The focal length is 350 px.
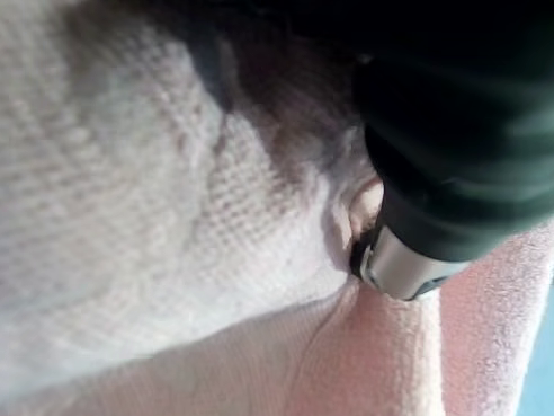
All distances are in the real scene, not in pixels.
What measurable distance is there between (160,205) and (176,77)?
0.100ft

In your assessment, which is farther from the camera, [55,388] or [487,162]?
[55,388]

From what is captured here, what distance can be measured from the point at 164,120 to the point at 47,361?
72mm

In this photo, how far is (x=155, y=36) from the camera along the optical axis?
8.4 centimetres

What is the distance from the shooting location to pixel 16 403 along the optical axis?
0.11 metres

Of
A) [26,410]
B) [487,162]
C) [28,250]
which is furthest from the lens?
[26,410]

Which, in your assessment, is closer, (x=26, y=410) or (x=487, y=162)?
(x=487, y=162)

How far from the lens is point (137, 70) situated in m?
0.08

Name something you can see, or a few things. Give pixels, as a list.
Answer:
- towel [162,262]

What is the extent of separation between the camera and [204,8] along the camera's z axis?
8.2cm

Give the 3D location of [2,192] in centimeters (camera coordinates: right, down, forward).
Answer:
(-5.4, -0.3, 7.5)

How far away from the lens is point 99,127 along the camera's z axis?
80mm

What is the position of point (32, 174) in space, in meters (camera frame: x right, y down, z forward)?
(-0.049, -0.007, 0.076)

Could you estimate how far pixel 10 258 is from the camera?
3.15 inches

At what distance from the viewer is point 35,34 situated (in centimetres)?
6.9

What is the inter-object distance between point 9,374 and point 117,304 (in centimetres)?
3.6

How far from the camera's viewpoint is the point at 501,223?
0.07 meters

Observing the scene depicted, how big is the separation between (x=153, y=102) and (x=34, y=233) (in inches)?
1.50
